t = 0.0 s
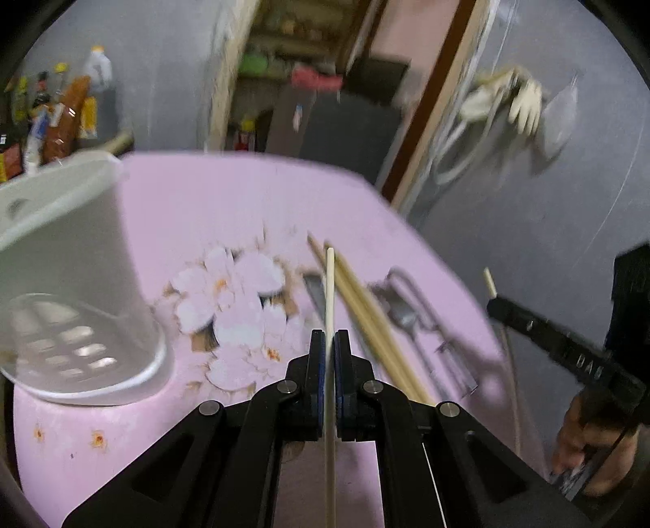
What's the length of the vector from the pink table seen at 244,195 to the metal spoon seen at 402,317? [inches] Around 9.2 inches.
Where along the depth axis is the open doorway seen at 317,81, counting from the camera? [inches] Around 49.4 inches.
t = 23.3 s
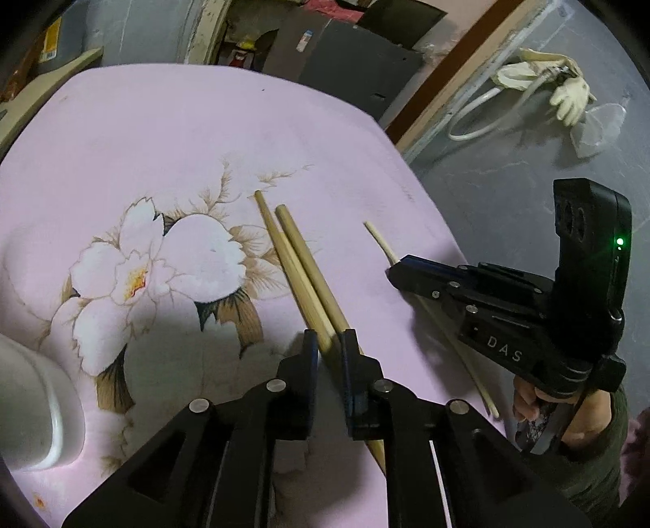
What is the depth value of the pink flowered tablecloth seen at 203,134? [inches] Around 6.0 inches.
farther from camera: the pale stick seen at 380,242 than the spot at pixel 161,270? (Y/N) Y.
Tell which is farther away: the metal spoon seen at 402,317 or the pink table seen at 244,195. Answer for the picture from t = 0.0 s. The pink table.
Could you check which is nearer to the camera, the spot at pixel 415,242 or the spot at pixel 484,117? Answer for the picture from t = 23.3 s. The spot at pixel 415,242.
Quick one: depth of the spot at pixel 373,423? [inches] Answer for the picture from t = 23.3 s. Around 2.7 inches.
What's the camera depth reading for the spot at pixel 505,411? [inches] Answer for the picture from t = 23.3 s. Around 6.5 inches.
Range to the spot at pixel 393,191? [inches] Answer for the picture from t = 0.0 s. Around 37.7 inches.
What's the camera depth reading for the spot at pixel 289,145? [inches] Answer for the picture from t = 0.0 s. Around 41.9 inches.
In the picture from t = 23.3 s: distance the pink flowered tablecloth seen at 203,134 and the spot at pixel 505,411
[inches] Around 14.0 inches.
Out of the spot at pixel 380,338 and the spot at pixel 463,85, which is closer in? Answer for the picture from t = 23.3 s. The spot at pixel 380,338.
